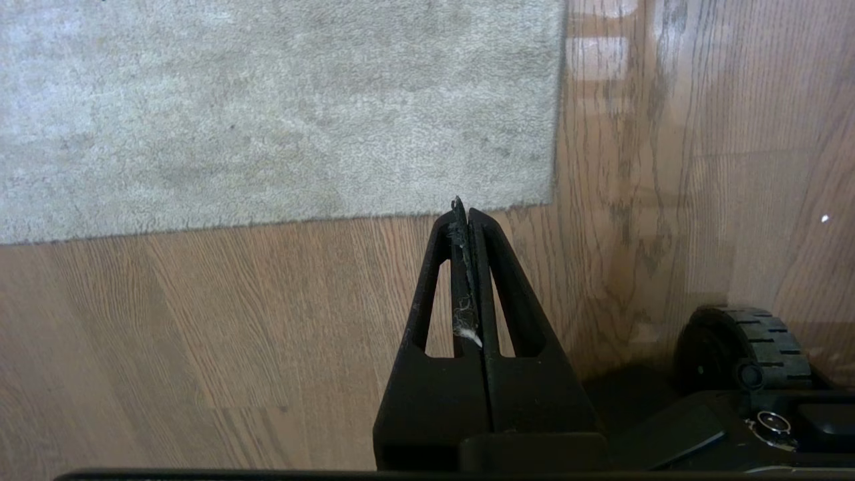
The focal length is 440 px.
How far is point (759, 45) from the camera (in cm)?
42.0
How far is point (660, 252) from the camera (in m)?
0.512
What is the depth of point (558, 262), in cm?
52.1
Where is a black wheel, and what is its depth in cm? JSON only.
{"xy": [737, 353], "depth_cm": 45.1}
